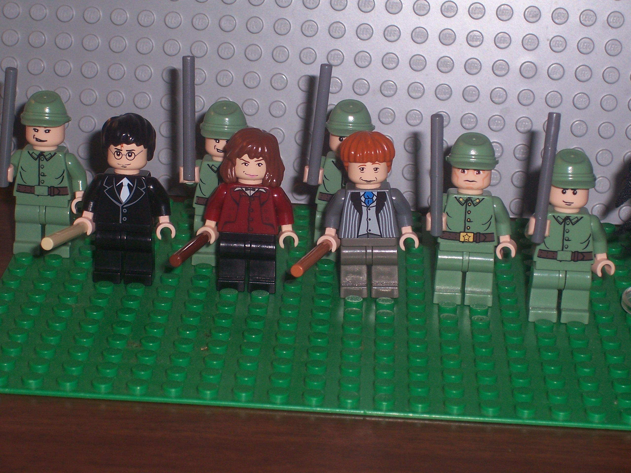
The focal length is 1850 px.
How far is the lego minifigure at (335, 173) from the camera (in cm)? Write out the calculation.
Endpoints: (371, 121), (314, 238)
Real size ≈ 3.5 cm
Size in the image = √((371 − 314)² + (238 − 121)²) = 130 px
Distance from the camera = focal length × real size / size in the image = 1850 × 3.5 / 130 = 49.8 cm
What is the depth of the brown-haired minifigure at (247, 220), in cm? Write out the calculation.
Endpoints: (241, 129), (272, 293)
Real size ≈ 4.3 cm
Size in the image = √((272 − 241)² + (293 − 129)²) = 167 px
Distance from the camera = focal length × real size / size in the image = 1850 × 4.3 / 167 = 47.6 cm
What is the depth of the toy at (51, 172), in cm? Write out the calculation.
Endpoints: (28, 99), (41, 250)
Real size ≈ 4.0 cm
Size in the image = √((41 − 28)² + (250 − 99)²) = 152 px
Distance from the camera = focal length × real size / size in the image = 1850 × 4.0 / 152 = 48.7 cm
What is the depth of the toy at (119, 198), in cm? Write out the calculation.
Endpoints: (113, 116), (147, 284)
Real size ≈ 4.4 cm
Size in the image = √((147 − 113)² + (284 − 116)²) = 171 px
Distance from the camera = focal length × real size / size in the image = 1850 × 4.4 / 171 = 47.6 cm
